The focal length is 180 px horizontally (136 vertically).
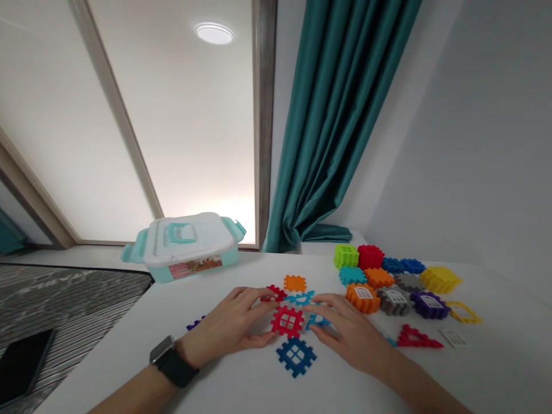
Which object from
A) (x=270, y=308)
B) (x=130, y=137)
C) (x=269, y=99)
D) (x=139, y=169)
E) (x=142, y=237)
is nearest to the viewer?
(x=270, y=308)

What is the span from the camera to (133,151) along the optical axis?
106.6 centimetres

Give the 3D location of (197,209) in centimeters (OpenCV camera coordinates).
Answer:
(-60.8, 2.9, 138.5)

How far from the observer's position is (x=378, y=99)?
26.49 inches

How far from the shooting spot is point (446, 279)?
0.42 meters

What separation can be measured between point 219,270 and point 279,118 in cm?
90.4

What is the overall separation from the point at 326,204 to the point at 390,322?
2.510 ft

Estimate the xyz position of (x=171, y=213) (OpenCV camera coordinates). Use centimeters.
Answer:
(-79.5, 6.4, 136.0)

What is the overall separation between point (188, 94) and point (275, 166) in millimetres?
752

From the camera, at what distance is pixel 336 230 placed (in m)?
1.20

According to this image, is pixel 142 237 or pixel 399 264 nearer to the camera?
pixel 142 237

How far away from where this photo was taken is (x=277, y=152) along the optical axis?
37.78 inches

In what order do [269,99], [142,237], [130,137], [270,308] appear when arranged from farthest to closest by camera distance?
[130,137]
[269,99]
[142,237]
[270,308]

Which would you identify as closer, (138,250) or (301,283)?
(138,250)

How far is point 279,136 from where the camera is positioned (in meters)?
0.92

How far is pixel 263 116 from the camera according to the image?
0.87 m

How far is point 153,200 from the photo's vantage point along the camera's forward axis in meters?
1.29

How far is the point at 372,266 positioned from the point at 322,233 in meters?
0.74

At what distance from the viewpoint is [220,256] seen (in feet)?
1.55

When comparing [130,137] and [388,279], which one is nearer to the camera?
[388,279]

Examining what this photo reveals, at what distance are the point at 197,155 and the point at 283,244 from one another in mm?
971

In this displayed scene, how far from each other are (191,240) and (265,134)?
30.70 inches

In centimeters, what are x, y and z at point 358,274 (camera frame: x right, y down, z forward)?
(20.0, 22.0, 43.9)
